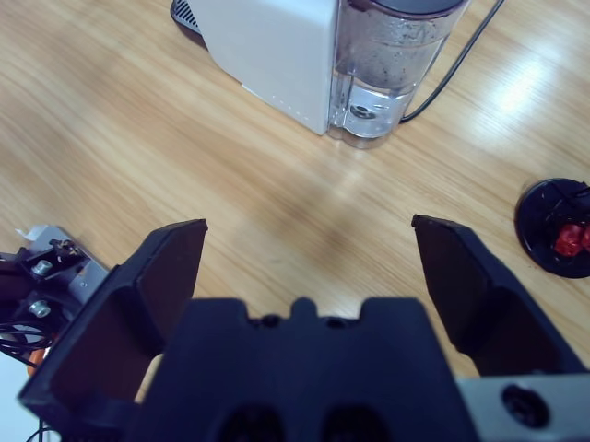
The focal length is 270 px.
[request] Which one is closer to the lens, the spot at pixel (64,263) or the spot at pixel (86,179), in this image?
A: the spot at pixel (86,179)
B: the spot at pixel (64,263)
[reply] B
[request] Need depth of the spot at pixel (295,181) from the camera.
A: 8.1 centimetres
B: 12.8 centimetres
C: 31.5 centimetres
D: 20.1 centimetres
[reply] C
[request] Depth estimate for the spot at pixel (470,215), please.
A: 30.1 centimetres
B: 60.1 centimetres
C: 42.6 centimetres
D: 85.0 centimetres
[reply] A
[request] Check whether the distance from the camera to the spot at pixel (214,291) is below 60 centimetres.
A: Yes
B: No
[reply] A
